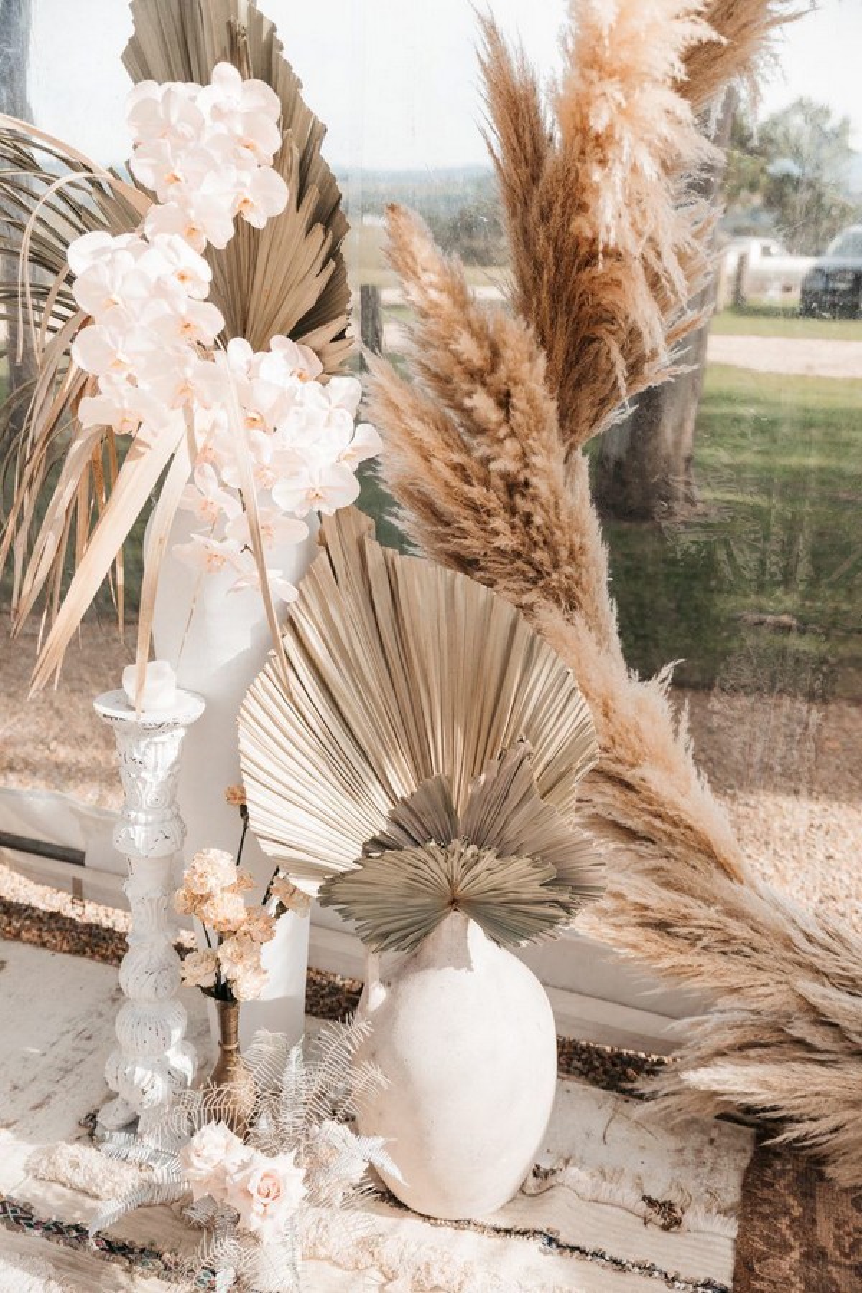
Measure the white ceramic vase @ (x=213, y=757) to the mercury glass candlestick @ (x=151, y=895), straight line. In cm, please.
14.1 cm
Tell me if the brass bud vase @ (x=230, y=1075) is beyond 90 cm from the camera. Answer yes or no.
yes
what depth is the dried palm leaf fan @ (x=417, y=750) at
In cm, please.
162.5 cm
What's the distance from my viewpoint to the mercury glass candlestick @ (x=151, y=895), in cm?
164.3 cm
